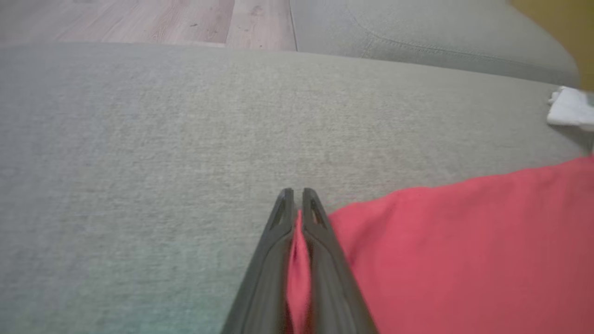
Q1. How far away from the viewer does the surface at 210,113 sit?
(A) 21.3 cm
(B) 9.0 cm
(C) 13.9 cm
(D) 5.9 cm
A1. C

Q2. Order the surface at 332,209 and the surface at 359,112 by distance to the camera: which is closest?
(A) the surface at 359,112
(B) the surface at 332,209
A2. B

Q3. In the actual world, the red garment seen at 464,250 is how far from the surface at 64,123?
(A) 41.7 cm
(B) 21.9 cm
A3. B

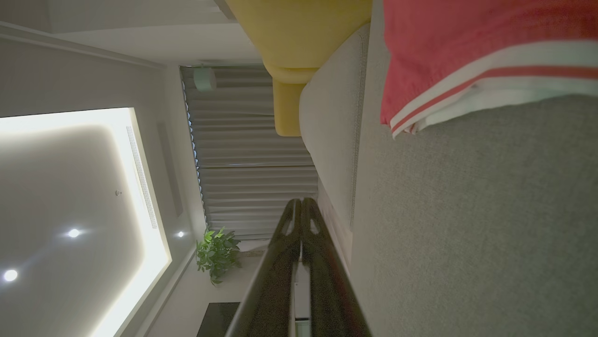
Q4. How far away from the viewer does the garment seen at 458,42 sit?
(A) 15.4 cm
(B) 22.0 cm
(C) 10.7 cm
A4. C

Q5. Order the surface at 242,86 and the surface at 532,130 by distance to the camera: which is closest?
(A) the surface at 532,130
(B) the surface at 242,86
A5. A

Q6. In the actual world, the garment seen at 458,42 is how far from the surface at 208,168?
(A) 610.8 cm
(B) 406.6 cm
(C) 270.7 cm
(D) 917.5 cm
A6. B

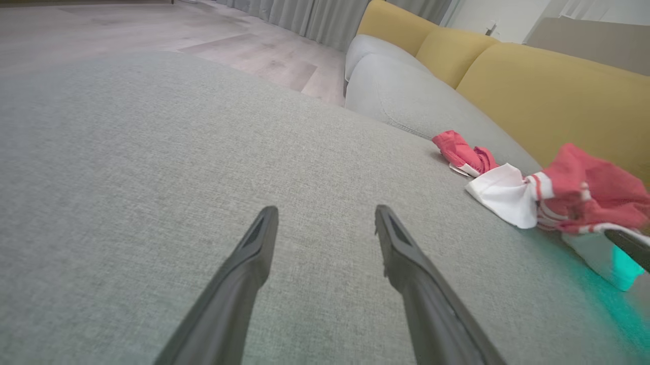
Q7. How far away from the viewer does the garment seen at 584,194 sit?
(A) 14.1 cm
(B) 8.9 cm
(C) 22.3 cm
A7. C

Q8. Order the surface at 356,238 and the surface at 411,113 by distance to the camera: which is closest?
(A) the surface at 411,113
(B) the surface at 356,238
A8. B

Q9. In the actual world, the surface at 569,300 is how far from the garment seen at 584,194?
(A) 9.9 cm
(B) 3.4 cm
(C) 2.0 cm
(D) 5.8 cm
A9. A

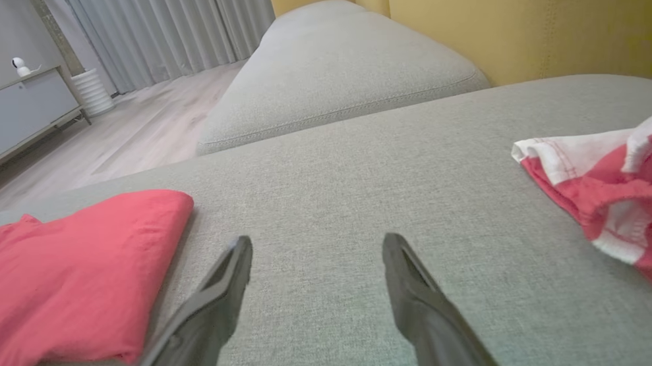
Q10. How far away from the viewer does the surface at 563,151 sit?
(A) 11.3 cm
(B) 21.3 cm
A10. B

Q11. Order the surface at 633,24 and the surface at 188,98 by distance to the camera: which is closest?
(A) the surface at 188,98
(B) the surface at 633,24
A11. B

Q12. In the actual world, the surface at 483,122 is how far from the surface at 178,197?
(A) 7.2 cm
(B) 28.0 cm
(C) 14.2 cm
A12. B

